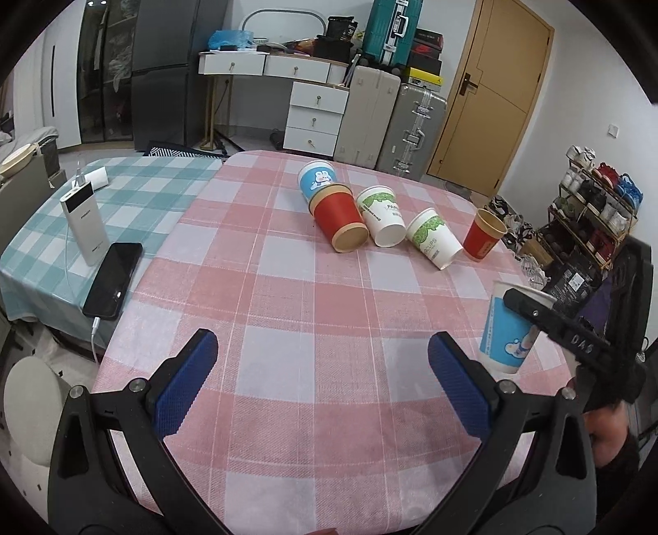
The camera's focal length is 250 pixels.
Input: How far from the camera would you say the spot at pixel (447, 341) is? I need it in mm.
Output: Approx. 96 mm.
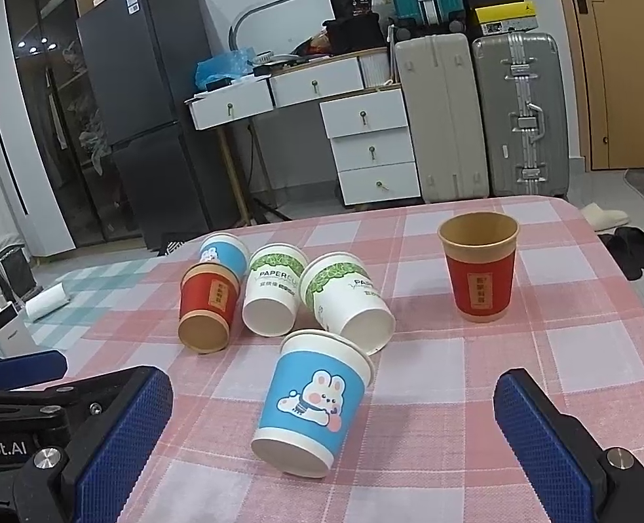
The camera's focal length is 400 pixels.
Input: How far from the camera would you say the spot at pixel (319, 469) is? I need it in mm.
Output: Approx. 232 mm.
